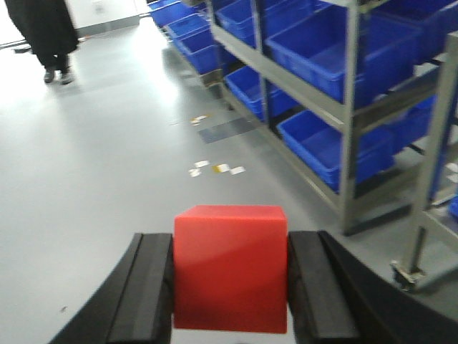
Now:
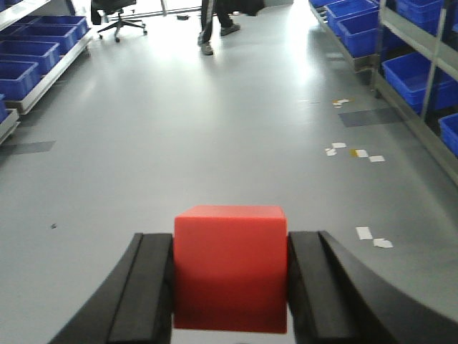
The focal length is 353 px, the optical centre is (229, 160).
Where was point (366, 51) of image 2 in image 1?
[210, 67]
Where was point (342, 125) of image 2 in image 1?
[203, 142]
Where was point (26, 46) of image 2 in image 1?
out of view
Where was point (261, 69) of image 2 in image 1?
[115, 95]
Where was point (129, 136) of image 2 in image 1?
out of view
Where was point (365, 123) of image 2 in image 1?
[223, 136]
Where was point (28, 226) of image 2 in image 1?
out of view
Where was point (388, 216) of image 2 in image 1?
hidden
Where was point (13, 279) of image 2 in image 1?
out of view
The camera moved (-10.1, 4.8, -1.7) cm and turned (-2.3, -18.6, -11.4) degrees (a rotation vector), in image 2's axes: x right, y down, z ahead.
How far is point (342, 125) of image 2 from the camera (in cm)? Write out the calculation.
Same point in image 1: (203, 142)
Lens distortion: small
Corrected for the turn = (203, 142) rotated by (2.3, 18.6, 11.4) degrees = (325, 134)
Disparity in x = 325 - 342 = -17 px
Pixels from centre = 325 - 229 = 96 px
Depth = (focal length * move right - pixels from centre * move ahead) / disparity = (353 * (-10.1) - 96 * (-1.7)) / (-17) = (-3565.3 - (-163.2)) / (-17) = -3402.1 / (-17) = 200.1 cm
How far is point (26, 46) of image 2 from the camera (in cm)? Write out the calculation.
Same point in image 1: out of view, so can't triangulate
Depth by eye ≈ 287.1 cm
